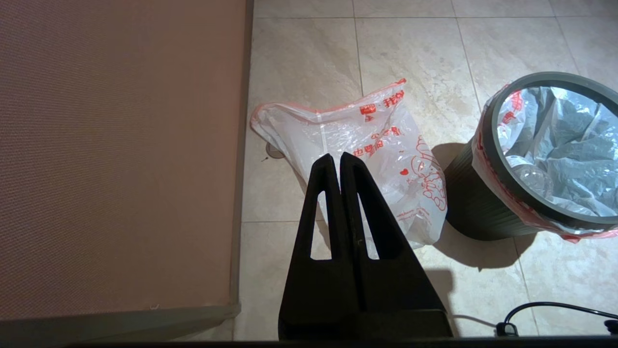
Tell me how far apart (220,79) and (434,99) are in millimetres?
576

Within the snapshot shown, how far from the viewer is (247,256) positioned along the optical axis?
2.143 ft

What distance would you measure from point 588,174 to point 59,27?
67.4 centimetres

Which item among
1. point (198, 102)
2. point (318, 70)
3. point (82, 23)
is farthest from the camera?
point (318, 70)

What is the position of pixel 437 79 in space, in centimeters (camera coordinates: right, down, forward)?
(36.2, -26.7, 88.9)

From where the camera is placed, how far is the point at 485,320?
0.637m

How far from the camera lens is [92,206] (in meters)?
0.233

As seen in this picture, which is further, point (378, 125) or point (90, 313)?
point (378, 125)

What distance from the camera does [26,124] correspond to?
7.19 inches

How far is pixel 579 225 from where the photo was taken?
0.425m

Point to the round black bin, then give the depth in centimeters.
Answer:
(471, 203), 61.0 centimeters

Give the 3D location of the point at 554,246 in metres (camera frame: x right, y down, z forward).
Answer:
(0.541, 0.159, 0.692)

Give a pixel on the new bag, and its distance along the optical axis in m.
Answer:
(366, 144), 0.734 m

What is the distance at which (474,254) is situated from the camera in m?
0.684

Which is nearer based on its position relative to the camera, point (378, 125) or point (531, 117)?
point (531, 117)

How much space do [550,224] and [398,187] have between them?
0.799 feet

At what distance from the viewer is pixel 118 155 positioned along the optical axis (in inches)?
10.37

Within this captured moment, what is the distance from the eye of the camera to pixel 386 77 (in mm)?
885

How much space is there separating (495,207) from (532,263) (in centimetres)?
24.7
